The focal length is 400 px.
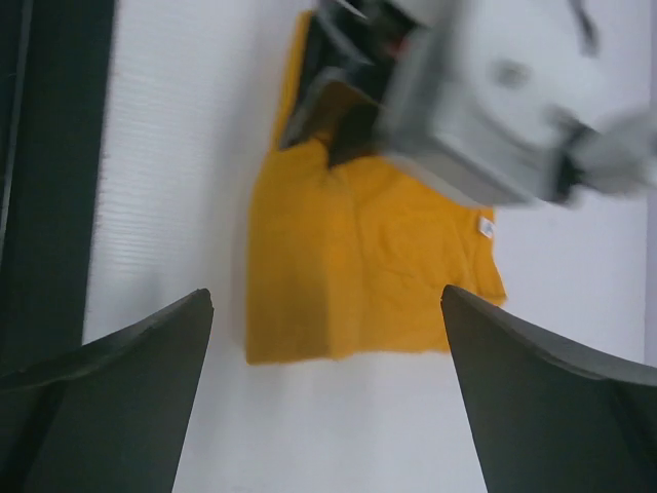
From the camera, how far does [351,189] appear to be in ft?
0.911

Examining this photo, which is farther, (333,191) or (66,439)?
(333,191)

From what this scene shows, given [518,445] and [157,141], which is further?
[157,141]

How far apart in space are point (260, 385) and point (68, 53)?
0.208 m

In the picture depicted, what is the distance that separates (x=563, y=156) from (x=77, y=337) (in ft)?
0.721

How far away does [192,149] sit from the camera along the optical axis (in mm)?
227

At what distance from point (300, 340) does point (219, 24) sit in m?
0.192

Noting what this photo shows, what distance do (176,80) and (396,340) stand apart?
0.746 feet

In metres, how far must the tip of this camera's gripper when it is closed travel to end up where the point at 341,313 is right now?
0.098

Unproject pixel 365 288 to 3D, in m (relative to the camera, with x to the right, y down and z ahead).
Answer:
(0.026, 0.025, 0.284)

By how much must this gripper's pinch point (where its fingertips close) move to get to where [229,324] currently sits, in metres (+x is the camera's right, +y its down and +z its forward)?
(-0.059, 0.026, 0.090)

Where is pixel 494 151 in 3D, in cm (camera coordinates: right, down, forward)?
(4.0, -2.4, 9.7)

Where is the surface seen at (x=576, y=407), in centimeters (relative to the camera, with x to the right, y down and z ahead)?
(4.4, 2.7, 7.0)

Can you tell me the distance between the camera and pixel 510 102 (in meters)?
0.093

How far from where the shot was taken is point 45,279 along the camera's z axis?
0.192 metres

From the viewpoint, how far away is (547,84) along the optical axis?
93 millimetres

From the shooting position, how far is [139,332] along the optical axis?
10.1cm

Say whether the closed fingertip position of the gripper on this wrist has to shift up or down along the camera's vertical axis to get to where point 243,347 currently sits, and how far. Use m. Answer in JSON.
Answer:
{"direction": "down", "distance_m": 0.041}

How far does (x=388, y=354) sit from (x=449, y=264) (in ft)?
0.300

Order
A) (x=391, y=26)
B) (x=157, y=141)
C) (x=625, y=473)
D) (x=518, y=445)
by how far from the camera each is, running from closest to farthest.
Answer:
(x=625, y=473), (x=518, y=445), (x=391, y=26), (x=157, y=141)

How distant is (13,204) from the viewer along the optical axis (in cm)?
18.5

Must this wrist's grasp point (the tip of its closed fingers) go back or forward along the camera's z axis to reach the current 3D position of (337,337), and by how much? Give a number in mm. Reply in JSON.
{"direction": "forward", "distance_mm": 91}

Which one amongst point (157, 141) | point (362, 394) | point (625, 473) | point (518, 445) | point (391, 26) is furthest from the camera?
point (362, 394)

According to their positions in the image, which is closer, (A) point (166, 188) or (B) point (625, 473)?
(B) point (625, 473)

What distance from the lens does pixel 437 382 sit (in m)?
0.336

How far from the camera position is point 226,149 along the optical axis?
0.781ft

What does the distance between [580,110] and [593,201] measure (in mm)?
477
